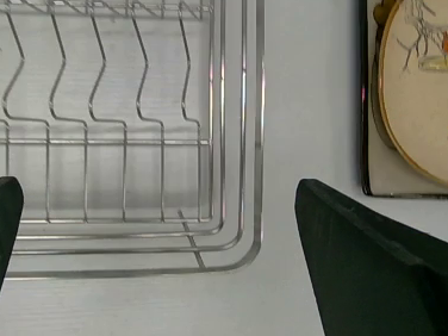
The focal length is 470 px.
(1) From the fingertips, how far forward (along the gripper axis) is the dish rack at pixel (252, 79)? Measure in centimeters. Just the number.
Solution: 21
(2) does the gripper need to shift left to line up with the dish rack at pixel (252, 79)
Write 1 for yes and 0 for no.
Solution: 0
